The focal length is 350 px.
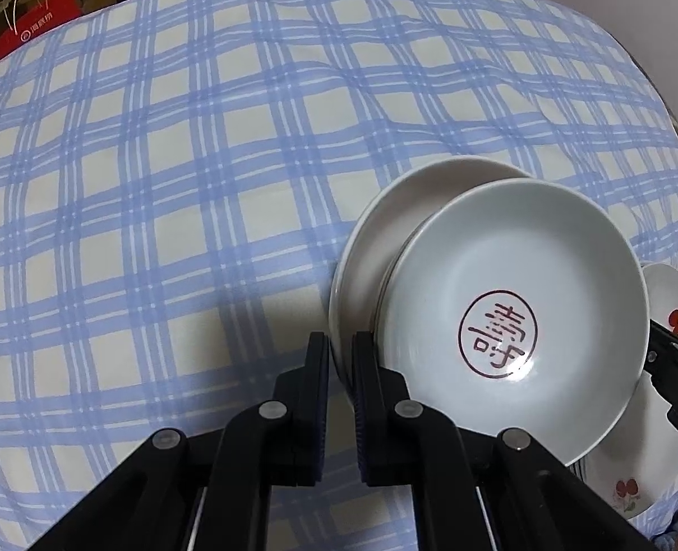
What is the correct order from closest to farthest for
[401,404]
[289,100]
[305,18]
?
[401,404], [289,100], [305,18]

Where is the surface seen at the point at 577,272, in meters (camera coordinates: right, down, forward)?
(0.110, 0.000, 0.132)

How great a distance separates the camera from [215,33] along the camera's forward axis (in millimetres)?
197

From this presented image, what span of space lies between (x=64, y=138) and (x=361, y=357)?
0.772ft

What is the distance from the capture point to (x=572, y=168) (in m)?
0.198

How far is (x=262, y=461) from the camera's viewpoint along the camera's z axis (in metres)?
0.065

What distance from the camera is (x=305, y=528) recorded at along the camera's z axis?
14.1 centimetres

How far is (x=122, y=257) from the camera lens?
6.30 inches

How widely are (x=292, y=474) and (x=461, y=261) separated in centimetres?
10.3

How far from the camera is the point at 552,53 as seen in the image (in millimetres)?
249

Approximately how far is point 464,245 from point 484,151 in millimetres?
106

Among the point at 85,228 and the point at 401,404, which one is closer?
the point at 401,404

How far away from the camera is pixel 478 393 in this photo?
14.0cm

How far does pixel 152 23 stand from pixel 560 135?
33.7cm

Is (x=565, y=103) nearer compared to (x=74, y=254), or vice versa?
(x=74, y=254)

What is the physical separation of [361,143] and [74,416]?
8.84 inches

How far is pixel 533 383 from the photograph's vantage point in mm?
136

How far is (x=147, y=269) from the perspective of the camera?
16.0cm

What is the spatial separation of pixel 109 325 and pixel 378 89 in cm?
21.5

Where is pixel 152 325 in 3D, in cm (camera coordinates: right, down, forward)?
(-9.3, 2.6, 15.4)

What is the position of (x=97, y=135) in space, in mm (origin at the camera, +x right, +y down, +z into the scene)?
(-159, -88, 171)

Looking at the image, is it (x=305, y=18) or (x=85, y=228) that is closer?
(x=85, y=228)

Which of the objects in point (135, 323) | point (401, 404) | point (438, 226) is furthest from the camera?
point (135, 323)
